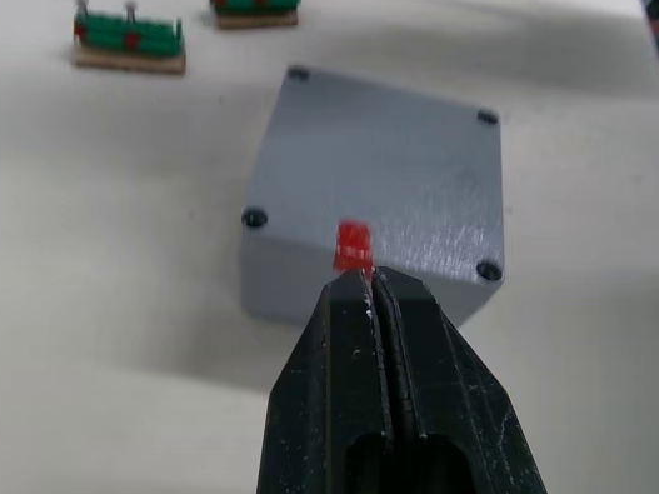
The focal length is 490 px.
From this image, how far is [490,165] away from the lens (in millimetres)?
157

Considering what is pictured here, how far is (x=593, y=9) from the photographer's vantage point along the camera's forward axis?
1.066ft

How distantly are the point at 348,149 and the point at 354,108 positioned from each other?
18mm

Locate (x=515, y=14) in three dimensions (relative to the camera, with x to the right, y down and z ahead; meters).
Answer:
(0.116, -0.145, 0.305)

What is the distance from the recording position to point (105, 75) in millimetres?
224

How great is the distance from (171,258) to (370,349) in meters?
0.13

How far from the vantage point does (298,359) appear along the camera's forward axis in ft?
0.24

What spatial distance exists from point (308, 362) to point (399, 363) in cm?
1.3

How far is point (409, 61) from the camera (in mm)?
262

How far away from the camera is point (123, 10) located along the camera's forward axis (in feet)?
0.82

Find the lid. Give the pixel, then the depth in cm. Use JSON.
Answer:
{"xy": [390, 181], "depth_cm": 14.7}

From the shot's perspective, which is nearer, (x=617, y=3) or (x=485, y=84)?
(x=485, y=84)

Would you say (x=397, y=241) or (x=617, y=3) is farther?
(x=617, y=3)

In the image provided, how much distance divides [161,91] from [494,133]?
0.15 meters

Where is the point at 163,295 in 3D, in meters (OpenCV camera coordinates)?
(-0.059, 0.017, 0.173)

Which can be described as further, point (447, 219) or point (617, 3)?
point (617, 3)

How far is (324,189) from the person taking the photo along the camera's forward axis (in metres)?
0.14

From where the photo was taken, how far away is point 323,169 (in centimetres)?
14.5
